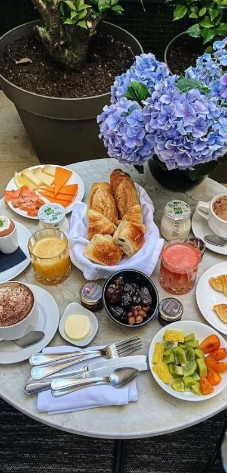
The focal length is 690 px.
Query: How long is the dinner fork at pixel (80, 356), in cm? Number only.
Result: 20
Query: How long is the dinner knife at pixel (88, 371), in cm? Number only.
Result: 23
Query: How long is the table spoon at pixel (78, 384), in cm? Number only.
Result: 15
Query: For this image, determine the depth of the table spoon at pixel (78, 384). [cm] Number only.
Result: 122
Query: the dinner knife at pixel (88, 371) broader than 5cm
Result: No.
